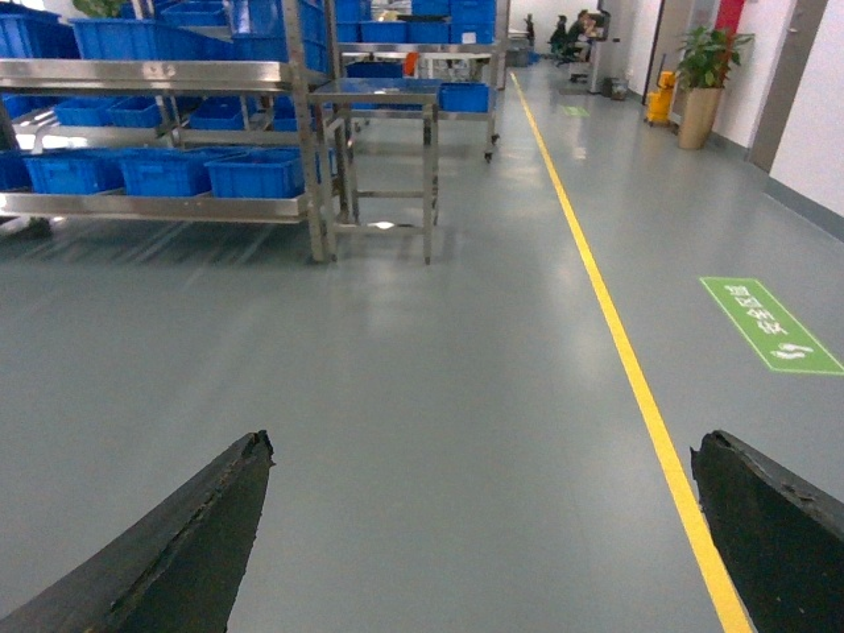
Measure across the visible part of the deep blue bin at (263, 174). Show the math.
Real span ≈ 39.3 cm
Edge pixels: (210, 174), (302, 174)
Span in pixels = 302 - 210 = 92 px
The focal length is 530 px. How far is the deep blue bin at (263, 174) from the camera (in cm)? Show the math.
Depth = focal length · real span / span in pixels = 530 · 39.3 / 92 = 226.4 cm
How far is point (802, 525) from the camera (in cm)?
7.6
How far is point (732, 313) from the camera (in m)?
2.204
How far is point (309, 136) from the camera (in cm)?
227.3
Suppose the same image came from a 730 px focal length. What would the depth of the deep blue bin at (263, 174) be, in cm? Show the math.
Depth = focal length · real span / span in pixels = 730 · 39.3 / 92 = 311.8 cm
